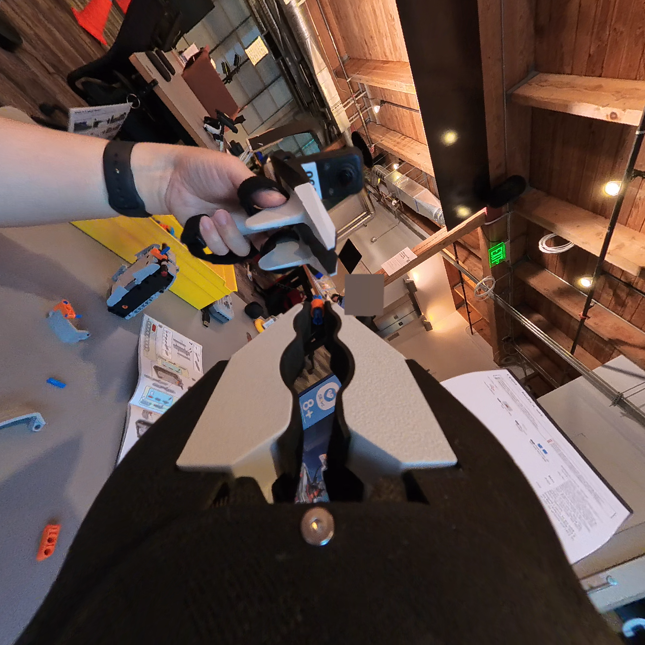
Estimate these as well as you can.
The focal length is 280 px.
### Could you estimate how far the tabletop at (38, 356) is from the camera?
0.3 metres, roughly.

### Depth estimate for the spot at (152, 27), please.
It's roughly 1.6 metres from the lens.

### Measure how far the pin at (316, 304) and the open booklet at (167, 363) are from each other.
Estimated: 0.4 metres.

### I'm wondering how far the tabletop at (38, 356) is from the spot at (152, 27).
Around 2.2 metres.

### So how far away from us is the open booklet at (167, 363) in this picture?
I'd estimate 0.4 metres.

